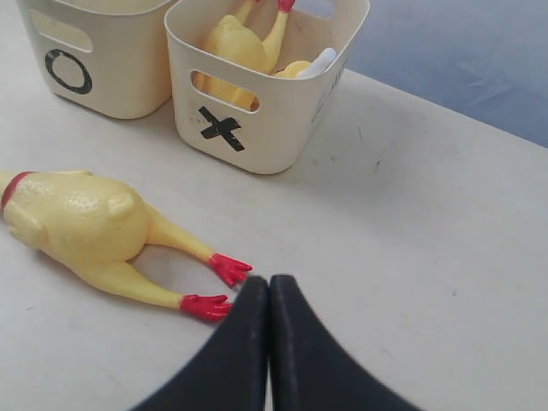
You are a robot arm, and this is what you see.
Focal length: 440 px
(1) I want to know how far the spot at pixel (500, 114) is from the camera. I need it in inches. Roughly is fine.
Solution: It's roughly 30in from the lens.
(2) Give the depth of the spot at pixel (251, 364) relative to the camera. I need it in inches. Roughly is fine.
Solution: 3in.
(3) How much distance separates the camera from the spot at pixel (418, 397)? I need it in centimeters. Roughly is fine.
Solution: Somewhere near 38cm.
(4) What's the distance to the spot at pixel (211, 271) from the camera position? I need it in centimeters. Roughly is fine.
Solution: Maybe 43cm.
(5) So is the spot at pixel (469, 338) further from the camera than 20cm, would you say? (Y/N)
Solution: Y
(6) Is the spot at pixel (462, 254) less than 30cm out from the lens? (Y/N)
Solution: N
